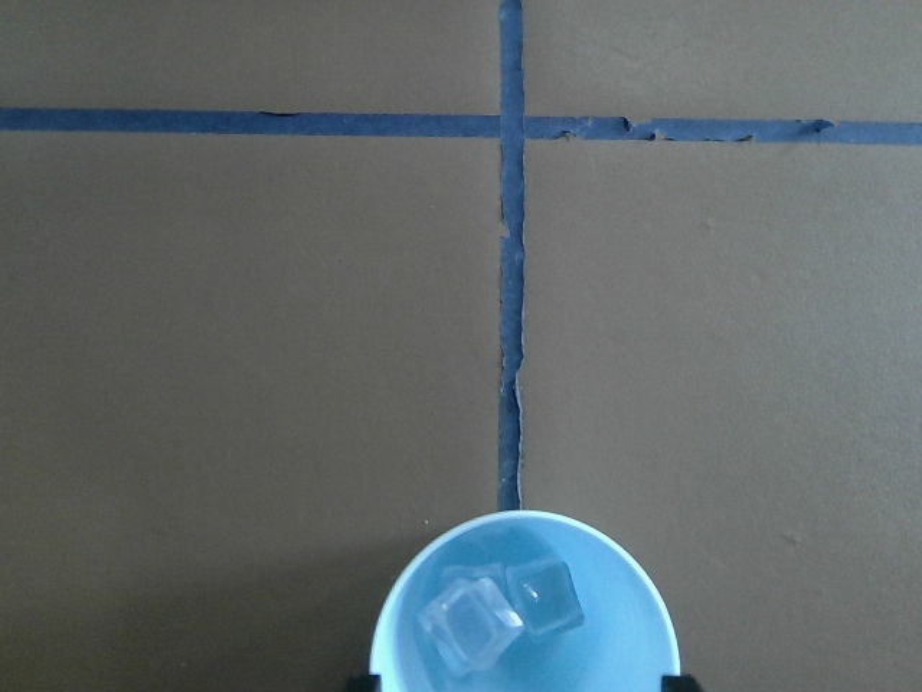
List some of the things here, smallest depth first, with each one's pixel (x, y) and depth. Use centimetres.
1. clear plastic cube: [542, 593]; 23.5 cm
2. clear plastic cube: [471, 623]; 23.5 cm

